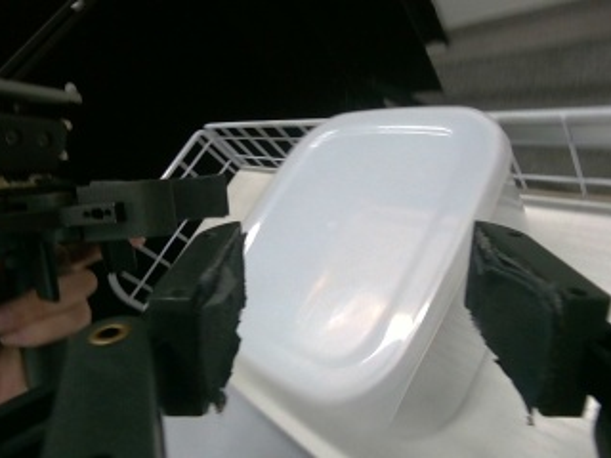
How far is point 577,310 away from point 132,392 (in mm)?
72

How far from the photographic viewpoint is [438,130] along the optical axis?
30.0 cm

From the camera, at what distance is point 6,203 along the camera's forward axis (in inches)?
8.43

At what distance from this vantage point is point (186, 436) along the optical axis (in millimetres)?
509

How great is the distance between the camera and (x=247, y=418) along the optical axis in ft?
1.540

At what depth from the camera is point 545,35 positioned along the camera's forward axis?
1.479 meters

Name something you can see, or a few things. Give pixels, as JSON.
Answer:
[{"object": "container", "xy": [375, 258]}]

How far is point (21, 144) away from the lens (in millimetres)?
233

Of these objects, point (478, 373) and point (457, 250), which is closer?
point (457, 250)

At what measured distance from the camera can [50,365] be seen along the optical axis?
24.7 cm

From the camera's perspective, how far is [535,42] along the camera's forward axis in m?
1.489

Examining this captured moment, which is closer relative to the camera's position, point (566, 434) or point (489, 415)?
point (566, 434)

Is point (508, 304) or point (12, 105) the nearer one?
point (508, 304)

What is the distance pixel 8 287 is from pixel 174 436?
358 millimetres

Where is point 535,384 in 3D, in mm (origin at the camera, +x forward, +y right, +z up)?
(76, 43, -29)

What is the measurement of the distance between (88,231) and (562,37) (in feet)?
5.663

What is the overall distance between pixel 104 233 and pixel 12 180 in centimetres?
6.9

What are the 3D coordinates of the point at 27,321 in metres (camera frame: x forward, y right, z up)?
(0.235, -0.155, -0.052)
